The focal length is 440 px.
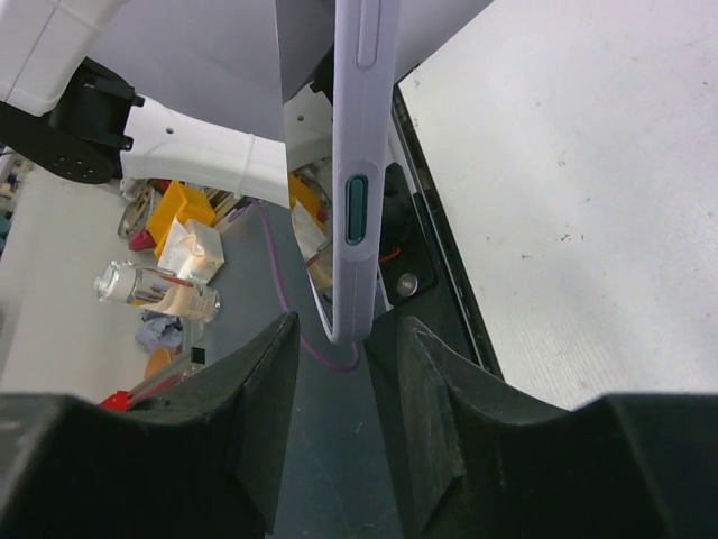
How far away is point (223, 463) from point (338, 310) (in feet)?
0.208

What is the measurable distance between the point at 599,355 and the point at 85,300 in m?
2.618

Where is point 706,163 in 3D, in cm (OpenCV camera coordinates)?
(29.3, -8.8, 36.6)

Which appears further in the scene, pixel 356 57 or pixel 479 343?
pixel 479 343

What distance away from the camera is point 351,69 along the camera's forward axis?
8.3cm

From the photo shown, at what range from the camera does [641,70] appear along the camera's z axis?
16.84 inches

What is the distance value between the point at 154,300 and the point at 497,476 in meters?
0.799

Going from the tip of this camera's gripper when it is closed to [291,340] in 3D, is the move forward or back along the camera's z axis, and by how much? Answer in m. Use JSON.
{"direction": "back", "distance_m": 0.025}

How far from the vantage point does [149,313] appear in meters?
2.541

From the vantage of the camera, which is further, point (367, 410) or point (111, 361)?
point (111, 361)

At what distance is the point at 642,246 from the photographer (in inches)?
14.96

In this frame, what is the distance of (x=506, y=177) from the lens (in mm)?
496

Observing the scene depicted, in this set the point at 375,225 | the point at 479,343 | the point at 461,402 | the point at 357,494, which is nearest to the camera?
the point at 461,402

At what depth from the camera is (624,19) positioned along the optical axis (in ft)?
1.495

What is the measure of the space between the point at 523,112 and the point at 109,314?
2.530 metres

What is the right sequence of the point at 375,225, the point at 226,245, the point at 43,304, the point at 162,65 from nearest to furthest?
the point at 375,225 → the point at 162,65 → the point at 226,245 → the point at 43,304

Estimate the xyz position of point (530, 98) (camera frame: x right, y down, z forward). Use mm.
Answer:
(200, -196, 506)

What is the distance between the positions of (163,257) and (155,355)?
1850mm

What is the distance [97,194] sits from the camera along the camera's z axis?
2.719 m

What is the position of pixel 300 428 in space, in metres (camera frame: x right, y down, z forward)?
(-0.077, 0.217, 0.596)

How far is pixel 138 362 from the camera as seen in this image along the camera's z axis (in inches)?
96.90

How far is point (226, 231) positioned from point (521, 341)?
0.663 metres

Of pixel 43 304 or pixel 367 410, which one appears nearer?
pixel 367 410

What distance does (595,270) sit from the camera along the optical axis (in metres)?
0.401

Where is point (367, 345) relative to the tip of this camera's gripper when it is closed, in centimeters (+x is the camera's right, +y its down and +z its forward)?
(1.6, 7.8, 40.8)

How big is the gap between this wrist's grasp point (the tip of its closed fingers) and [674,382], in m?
0.319

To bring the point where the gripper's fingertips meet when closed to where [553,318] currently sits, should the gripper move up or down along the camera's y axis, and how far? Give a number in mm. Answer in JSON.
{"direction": "down", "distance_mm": 29}
